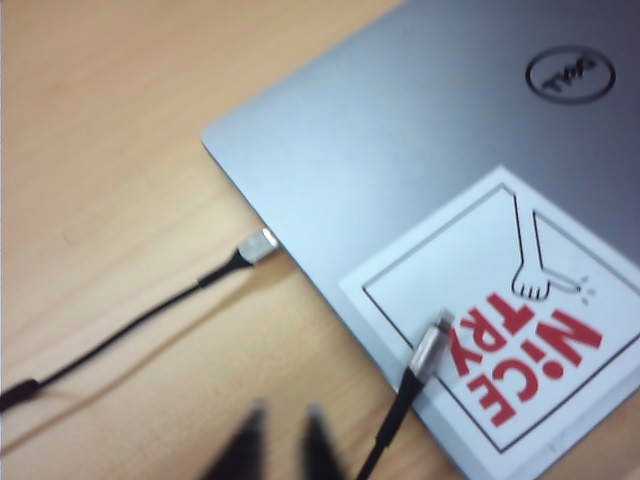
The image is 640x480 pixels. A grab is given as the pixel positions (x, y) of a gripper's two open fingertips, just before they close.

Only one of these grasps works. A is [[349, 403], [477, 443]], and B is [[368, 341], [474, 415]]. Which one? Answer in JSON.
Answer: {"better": "B", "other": "slips"}

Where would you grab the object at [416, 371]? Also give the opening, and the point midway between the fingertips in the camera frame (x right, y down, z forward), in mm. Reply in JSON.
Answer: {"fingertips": [[381, 353], [459, 401]], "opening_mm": 31, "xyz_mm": [32, 48, 161]}

